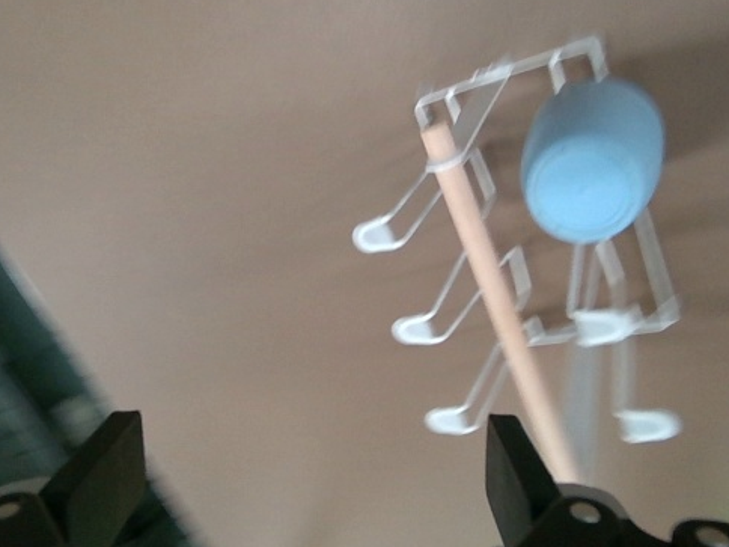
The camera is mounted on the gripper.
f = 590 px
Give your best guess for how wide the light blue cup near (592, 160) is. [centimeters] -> approx. 6.5 centimeters
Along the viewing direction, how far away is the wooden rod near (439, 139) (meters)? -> approx. 0.272 meters
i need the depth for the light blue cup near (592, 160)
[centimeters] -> approx. 25.7 centimeters
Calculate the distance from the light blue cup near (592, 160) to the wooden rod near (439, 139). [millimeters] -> approx. 68 millimeters
